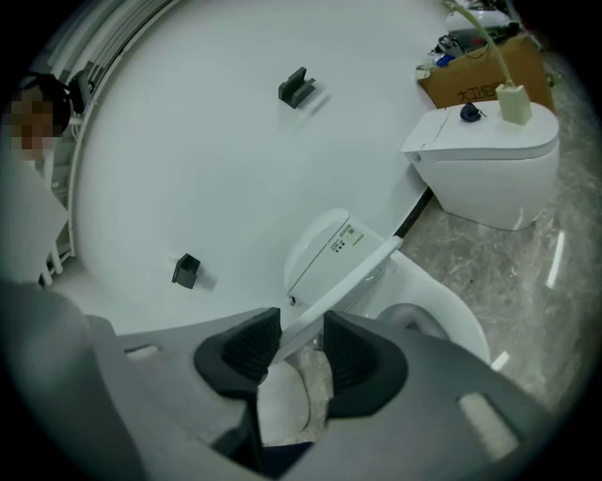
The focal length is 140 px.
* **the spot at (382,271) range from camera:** 18 inches
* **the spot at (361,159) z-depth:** 27 inches
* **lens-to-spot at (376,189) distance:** 30 inches
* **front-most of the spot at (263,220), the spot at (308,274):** the spot at (308,274)
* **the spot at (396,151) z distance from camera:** 27 inches
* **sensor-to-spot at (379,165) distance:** 28 inches
